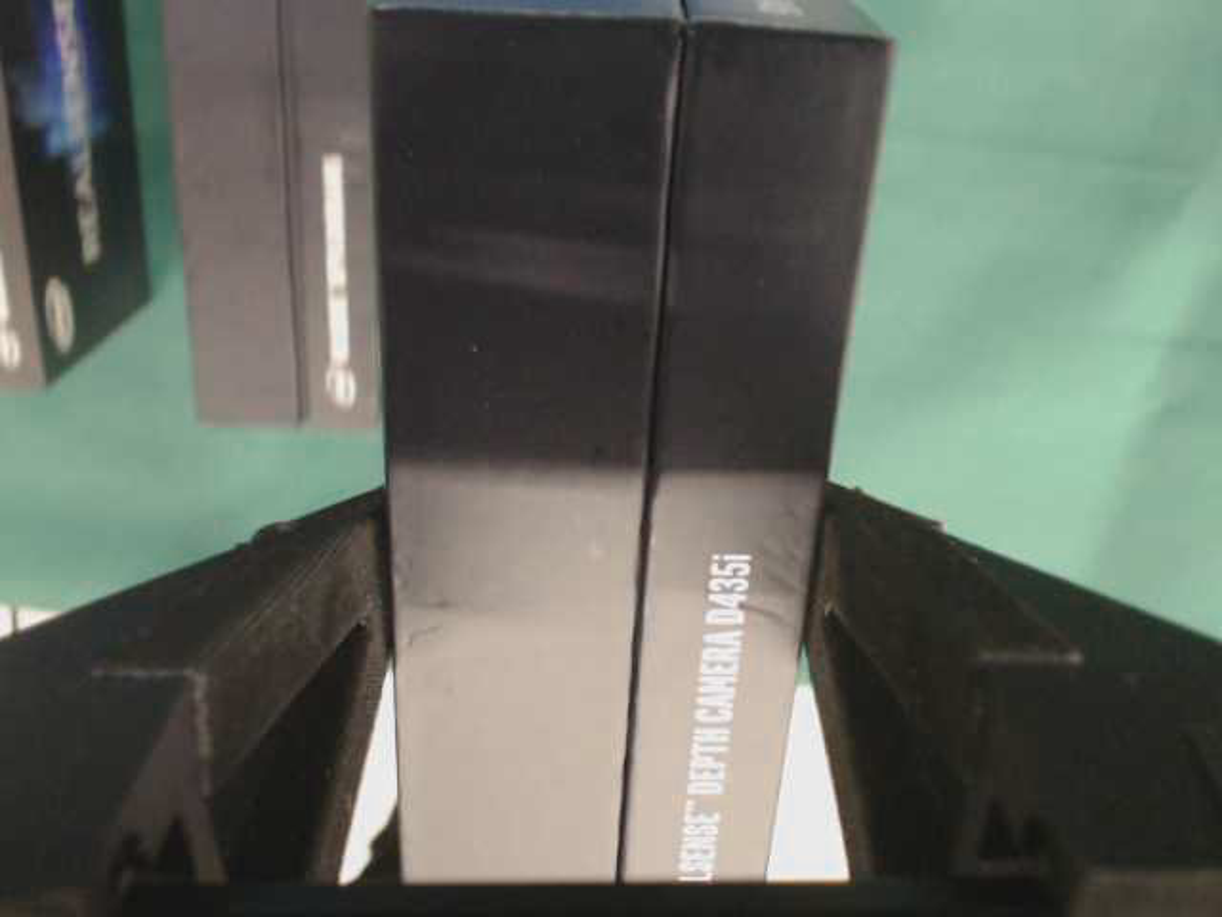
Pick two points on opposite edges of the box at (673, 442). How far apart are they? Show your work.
Real span ≈ 4.9 cm
Edges: (386, 442), (831, 442)
Span in the image = 831 − 386 = 445 px
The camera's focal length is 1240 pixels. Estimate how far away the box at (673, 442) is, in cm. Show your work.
Distance = focal length × real span ÷ span in the image = 1240 × 4.9 ÷ 445 = 13.7 cm
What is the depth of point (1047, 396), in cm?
46.4
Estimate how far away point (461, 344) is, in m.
0.132
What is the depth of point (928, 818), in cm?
11.8
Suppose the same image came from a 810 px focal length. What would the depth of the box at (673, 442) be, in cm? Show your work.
Distance = focal length × real span ÷ span in the image = 810 × 4.9 ÷ 445 = 8.9 cm
